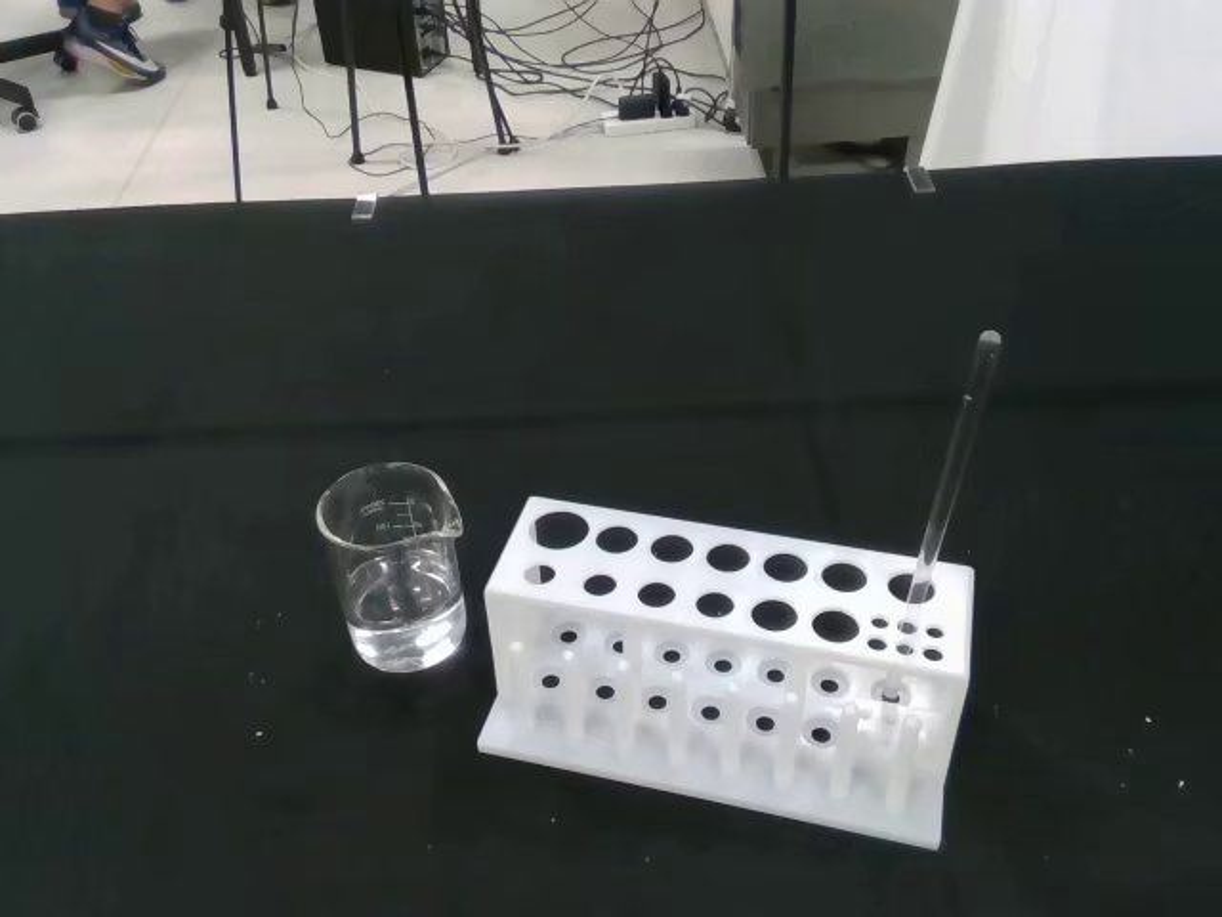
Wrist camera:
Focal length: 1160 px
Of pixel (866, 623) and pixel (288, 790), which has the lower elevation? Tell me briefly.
Of pixel (866, 623) and pixel (288, 790), pixel (288, 790) is lower.
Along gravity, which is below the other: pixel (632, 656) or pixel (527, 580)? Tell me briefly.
Of pixel (632, 656) and pixel (527, 580), pixel (632, 656) is lower.
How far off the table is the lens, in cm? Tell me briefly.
The lens's height over the table is 50.1 cm.
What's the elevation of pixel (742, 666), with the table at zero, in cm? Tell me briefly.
Measured up from the table, pixel (742, 666) is at 6.5 cm.
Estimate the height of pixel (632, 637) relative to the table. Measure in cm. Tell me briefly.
Relative to the table, the height of pixel (632, 637) is 7.2 cm.
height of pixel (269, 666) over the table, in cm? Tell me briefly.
Pixel (269, 666) is 0.0 cm above the table.
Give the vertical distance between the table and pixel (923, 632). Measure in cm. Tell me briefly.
Relative to the table, the height of pixel (923, 632) is 9.0 cm.
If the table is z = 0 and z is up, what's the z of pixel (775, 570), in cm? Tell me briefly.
Relative to the table, the height of pixel (775, 570) is 7.6 cm.
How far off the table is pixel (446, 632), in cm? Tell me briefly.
Relative to the table, the height of pixel (446, 632) is 2.1 cm.
